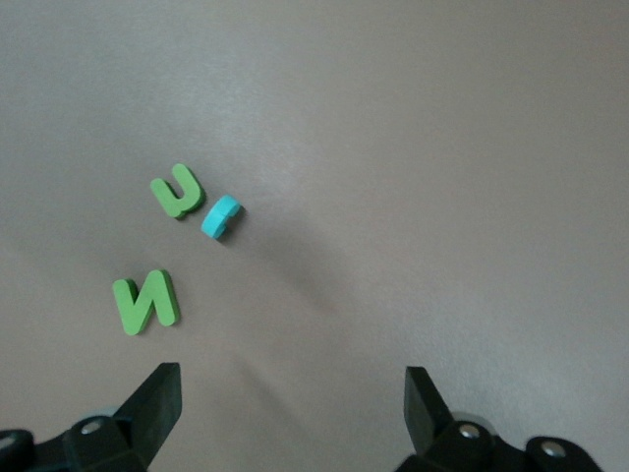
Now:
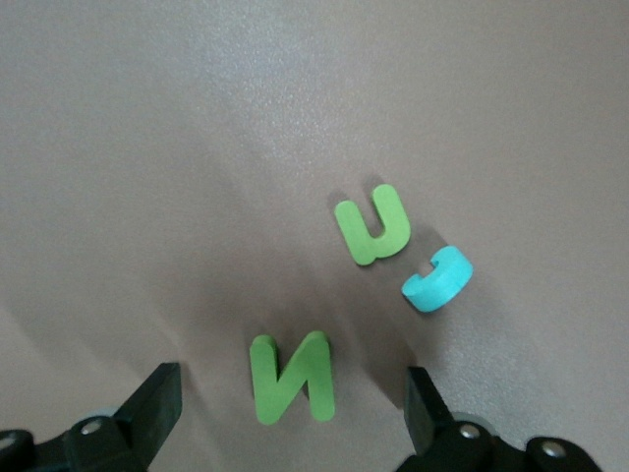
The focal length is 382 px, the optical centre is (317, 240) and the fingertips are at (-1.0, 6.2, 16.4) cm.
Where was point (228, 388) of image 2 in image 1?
[102, 311]
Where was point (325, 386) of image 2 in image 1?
[165, 302]
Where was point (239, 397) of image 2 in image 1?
[110, 317]
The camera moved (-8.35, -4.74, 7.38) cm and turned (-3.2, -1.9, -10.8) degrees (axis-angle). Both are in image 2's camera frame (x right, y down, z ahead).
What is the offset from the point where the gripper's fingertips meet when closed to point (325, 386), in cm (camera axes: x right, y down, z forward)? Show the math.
Same point in image 1: (165, 302)
Lens distortion: small
With the camera's turn undone = (165, 302) rotated by (3.2, 1.9, 10.8) degrees = (173, 252)
Shift in x = 173 - 325 = -152 px
Pixels from centre = 173 - 317 = -144 px
Depth = (focal length * move right - pixels from centre * move ahead) / shift = (382 * (-8.35) - (-144) * 7.38) / (-152) = (-3189.7 - (-1062.72)) / (-152) = -2126.98 / (-152) = 14.0 cm
Right of the camera = (x - centre x) * depth / focal length = (325 - 317) * 14.0 / 382 = 0.3 cm
Down from the camera = (y - centre y) * depth / focal length = (386 - 240) * 14.0 / 382 = 5.4 cm
Offset = (right, down, depth) - fingertips = (0.3, 5.4, 14.0) - (-1.0, 6.2, 16.4) = (1.3, -0.8, -2.4) cm
Between the fingers? maybe
